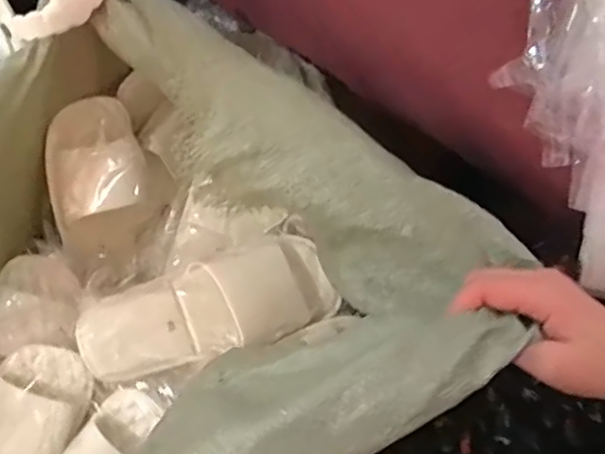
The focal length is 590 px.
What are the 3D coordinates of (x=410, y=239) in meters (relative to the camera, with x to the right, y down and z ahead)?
(0.091, 0.011, 0.500)

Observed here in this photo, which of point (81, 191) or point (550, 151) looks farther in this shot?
point (81, 191)

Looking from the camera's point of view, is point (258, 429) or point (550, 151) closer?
point (258, 429)

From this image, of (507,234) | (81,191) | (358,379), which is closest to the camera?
(358,379)

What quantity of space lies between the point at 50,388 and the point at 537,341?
0.456m

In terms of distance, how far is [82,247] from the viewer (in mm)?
696

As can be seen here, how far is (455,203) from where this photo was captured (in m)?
0.507

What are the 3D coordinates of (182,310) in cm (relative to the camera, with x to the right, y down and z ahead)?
(-13.0, 9.0, 62.4)

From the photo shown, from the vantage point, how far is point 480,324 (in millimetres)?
377

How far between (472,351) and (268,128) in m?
0.265

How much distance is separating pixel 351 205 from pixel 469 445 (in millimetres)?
247

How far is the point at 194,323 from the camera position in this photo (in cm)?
61.6

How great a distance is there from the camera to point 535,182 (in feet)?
1.780

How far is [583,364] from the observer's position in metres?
0.372

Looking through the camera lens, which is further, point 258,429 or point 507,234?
point 507,234

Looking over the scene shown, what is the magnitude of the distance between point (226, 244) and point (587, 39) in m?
0.411

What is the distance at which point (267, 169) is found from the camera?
0.537 metres

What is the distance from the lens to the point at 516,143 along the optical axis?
519 mm

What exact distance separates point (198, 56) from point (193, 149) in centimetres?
8.9

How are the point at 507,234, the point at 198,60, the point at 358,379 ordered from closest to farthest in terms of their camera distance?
the point at 358,379
the point at 507,234
the point at 198,60

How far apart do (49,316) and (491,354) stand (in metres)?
0.448

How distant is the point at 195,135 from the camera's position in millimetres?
546

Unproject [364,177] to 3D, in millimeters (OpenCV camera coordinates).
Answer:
(53, -43, 509)
